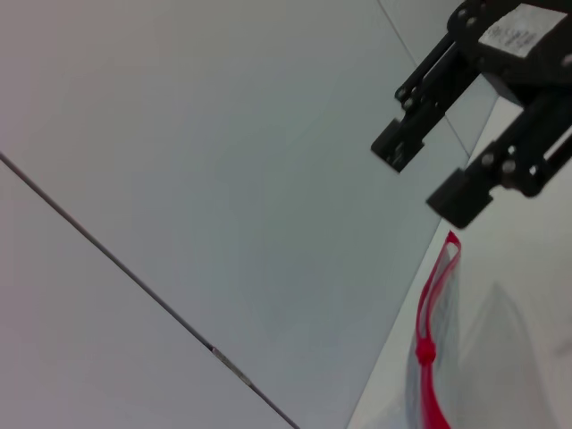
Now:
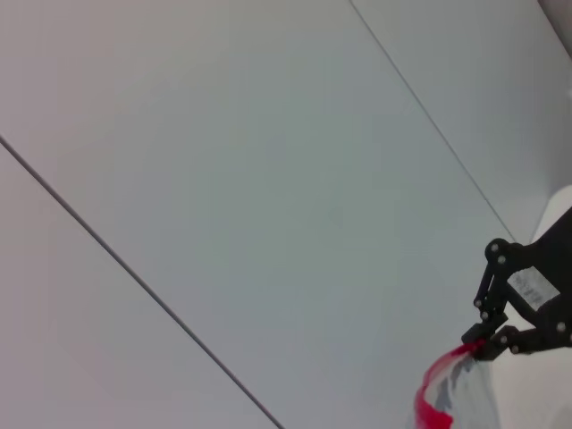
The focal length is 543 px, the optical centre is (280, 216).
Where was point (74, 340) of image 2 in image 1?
out of view
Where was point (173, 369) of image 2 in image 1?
[64, 275]
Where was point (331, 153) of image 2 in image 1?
[260, 24]
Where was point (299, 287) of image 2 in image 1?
[223, 181]
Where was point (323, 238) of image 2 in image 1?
[252, 125]
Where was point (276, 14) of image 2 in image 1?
out of view
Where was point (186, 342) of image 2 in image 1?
[79, 243]
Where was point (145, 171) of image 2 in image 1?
[12, 23]
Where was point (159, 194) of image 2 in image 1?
[33, 56]
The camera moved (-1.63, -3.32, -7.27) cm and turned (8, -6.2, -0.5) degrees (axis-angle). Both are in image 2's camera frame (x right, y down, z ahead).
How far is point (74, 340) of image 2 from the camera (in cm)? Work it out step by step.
In image 1: out of view, so can't triangulate
Depth by eye ≈ 37.8 cm
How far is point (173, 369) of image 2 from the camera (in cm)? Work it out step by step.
In image 1: (64, 275)
Lens distortion: small
Corrected for the turn = (64, 275) rotated by (-8, 6.2, 0.5) degrees = (124, 348)
Disparity in x = 124 - 173 = -49 px
Pixels from centre = 124 - 280 = -156 px
Depth = (focal length · move right - pixels from centre · move ahead) / disparity = (543 · (-1.63) - (-156) · (-7.27)) / (-49) = (-885.09 - 1134.12) / (-49) = -2019.21 / (-49) = 41.2 cm
